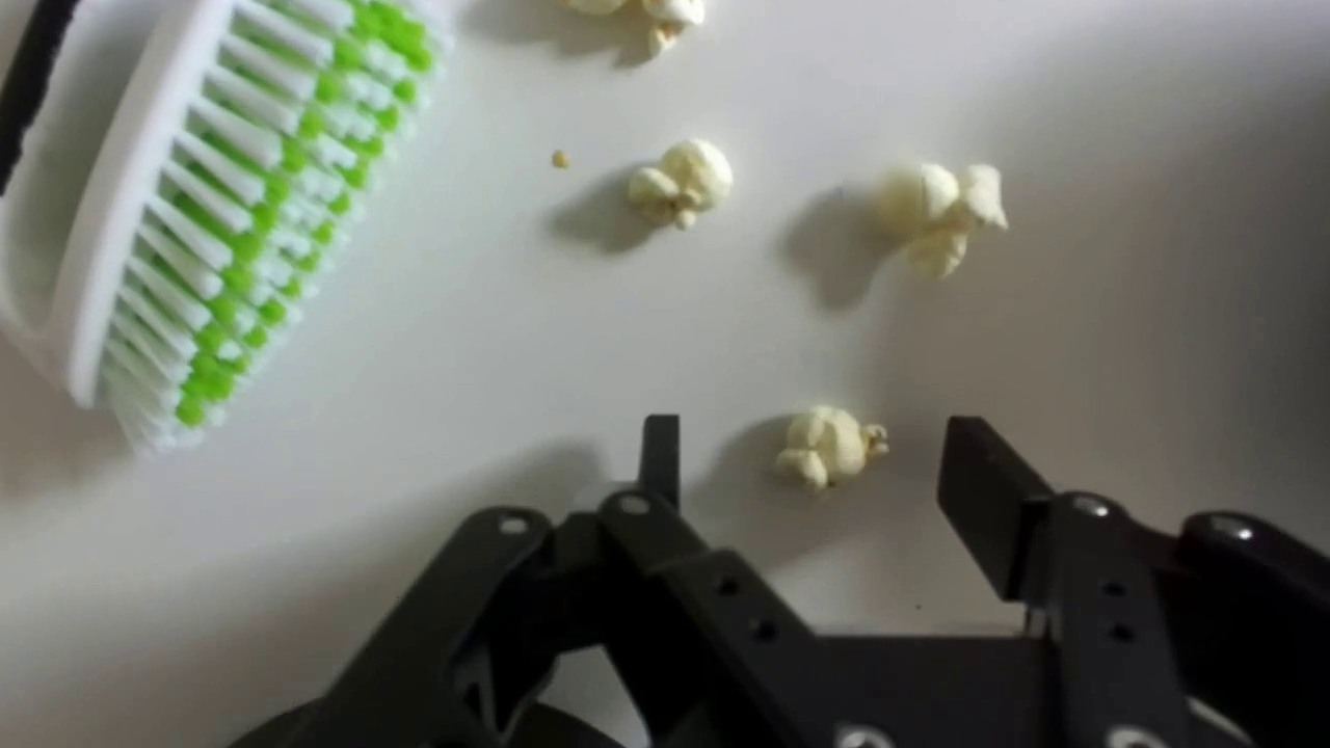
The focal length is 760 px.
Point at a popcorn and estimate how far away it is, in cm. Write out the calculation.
Location: (829, 448)
Edge pixels: (787, 432), (865, 465)
Size in pixels = √((865 - 787)² + (465 - 432)²) = 85 px
Real size ≈ 1.9 cm
Depth = focal length · real size / size in pixels = 760 · 1.9 / 85 = 17.0 cm
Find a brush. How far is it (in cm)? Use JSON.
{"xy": [219, 214], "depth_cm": 12.8}
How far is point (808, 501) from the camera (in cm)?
17.8
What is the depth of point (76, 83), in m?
0.146
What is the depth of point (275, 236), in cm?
13.6
